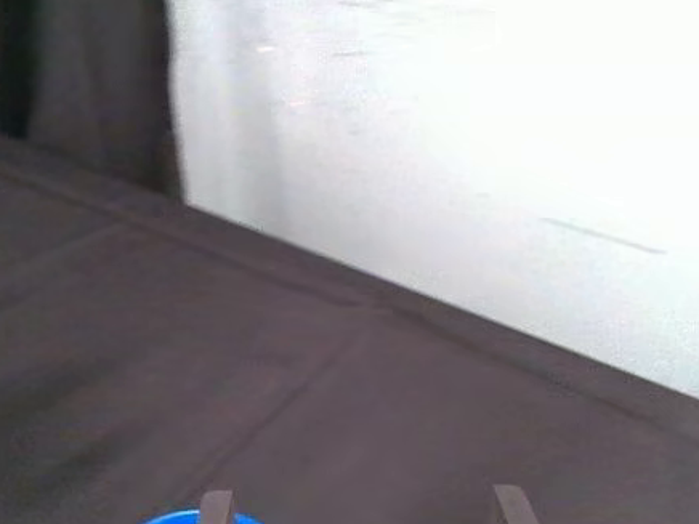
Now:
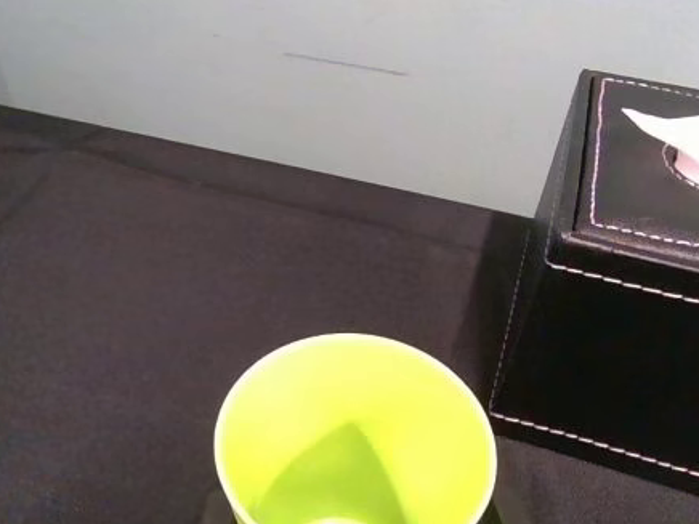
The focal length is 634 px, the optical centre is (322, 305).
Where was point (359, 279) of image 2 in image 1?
[637, 474]
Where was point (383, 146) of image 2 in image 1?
[628, 312]
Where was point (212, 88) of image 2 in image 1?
[469, 237]
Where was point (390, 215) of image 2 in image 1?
[664, 414]
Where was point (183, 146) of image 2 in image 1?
[474, 316]
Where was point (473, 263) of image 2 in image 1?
out of view
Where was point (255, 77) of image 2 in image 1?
[512, 234]
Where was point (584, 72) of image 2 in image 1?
out of view
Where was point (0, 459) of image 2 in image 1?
out of view
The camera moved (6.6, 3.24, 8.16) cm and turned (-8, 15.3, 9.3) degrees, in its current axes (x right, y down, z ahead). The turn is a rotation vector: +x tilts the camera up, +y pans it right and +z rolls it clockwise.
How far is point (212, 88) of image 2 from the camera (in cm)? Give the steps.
Same point in image 1: (469, 237)
Lens distortion: small
Without the rotation = (469, 237) rotated by (8, -15.3, -9.3) degrees = (279, 139)
Disparity in x = 279 − 212 = 67 px
Pixels from centre = 279 − 322 = -43 px
Depth = (focal length × move right − pixels from centre × move ahead) / disparity = (634 × 6.6 − (-43) × 8.16) / 67 = (4184.4 − (-350.88)) / 67 = 4535.28 / 67 = 67.7 cm
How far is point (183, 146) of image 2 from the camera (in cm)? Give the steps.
Same point in image 1: (474, 316)
Lens distortion: small
Without the rotation = (474, 316) rotated by (8, -15.3, -9.3) degrees = (296, 217)
Disparity in x = 296 − 183 = 113 px
Pixels from centre = 296 − 322 = -26 px
Depth = (focal length × move right − pixels from centre × move ahead) / disparity = (634 × 6.6 − (-26) × 8.16) / 113 = (4184.4 − (-212.16)) / 113 = 4396.56 / 113 = 38.9 cm
